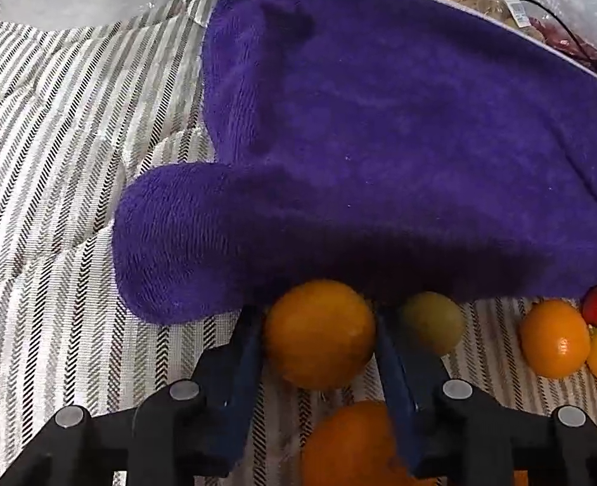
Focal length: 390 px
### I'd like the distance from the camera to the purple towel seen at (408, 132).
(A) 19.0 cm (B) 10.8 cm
A

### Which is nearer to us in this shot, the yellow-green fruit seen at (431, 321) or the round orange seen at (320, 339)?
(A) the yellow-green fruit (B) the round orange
B

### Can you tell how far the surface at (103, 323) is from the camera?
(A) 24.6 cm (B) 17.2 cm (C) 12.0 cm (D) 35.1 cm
C

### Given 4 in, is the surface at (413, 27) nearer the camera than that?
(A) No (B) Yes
A

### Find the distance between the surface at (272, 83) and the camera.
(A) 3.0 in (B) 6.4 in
B

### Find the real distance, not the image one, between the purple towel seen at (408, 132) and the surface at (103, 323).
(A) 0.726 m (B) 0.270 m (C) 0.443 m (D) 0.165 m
D

